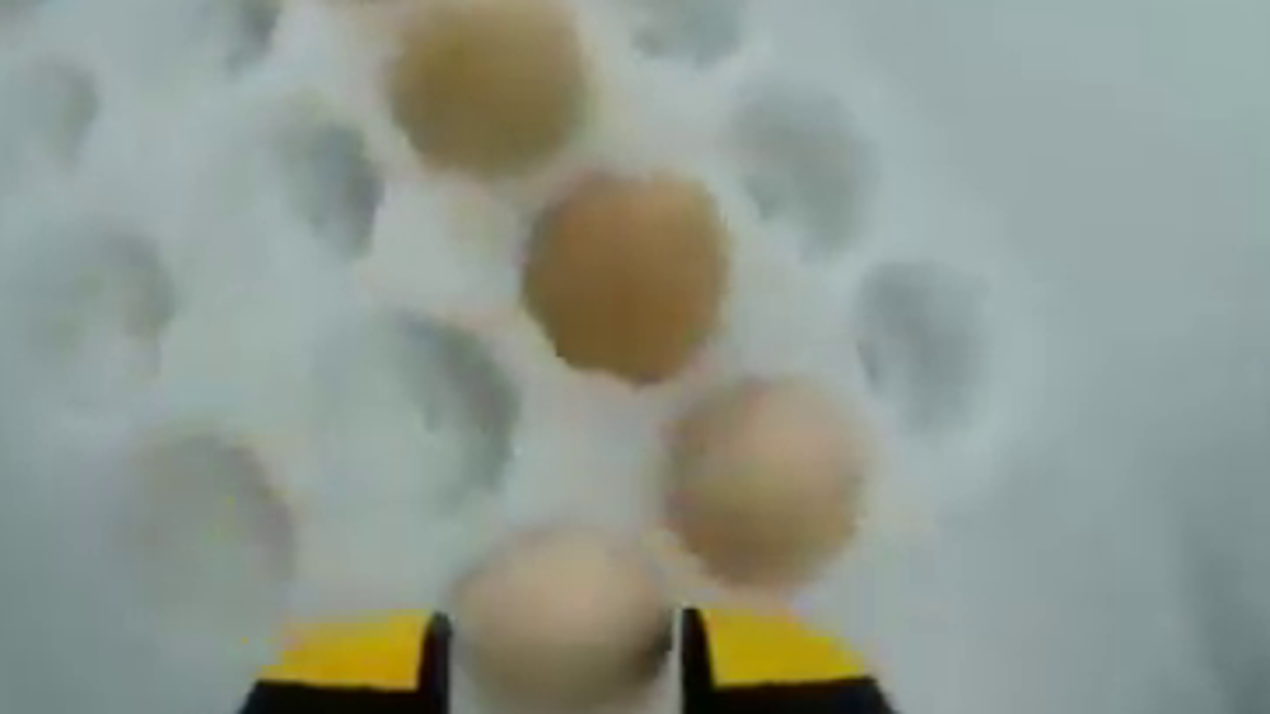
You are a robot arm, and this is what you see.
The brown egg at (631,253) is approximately 3.8 cm in width.
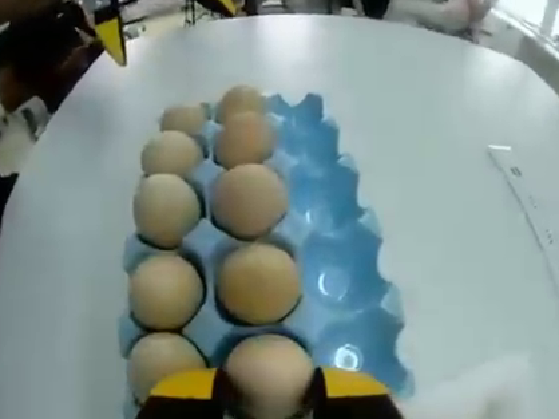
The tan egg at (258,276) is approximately 3.7 cm in width.
